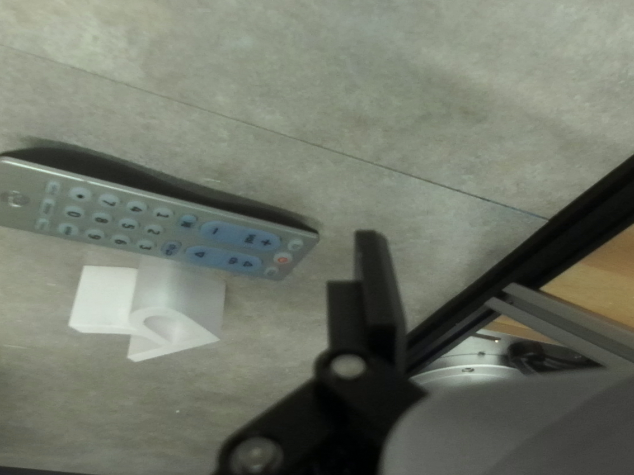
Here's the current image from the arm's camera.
<question>Out of the white letter at (175, 303) and the grey remote at (149, 214), which is closer in?</question>
<answer>grey remote</answer>
<question>Now determine: the point at (159, 100) or the point at (314, 385), which is farther from the camera?</question>
<answer>point at (159, 100)</answer>
<question>How far is the point at (21, 474) from where the picture was taken? Report lengths in centimeters.</question>
<answer>80.3</answer>
<question>Tell me the distance between the point at (173, 450) and the point at (360, 260). Report lengths in centimeters.</question>
<answer>59.6</answer>
<question>From where the camera sits, does the point at (306, 322) lie nearer than the point at (360, 260)?</question>
<answer>no</answer>
<question>Is the point at (173, 450) set back farther from the camera than the point at (20, 55)?</question>
<answer>yes</answer>
<question>The grey remote at (149, 214) is how far from the white letter at (175, 303)? Report lengths in centimeters.</question>
<answer>6.5</answer>
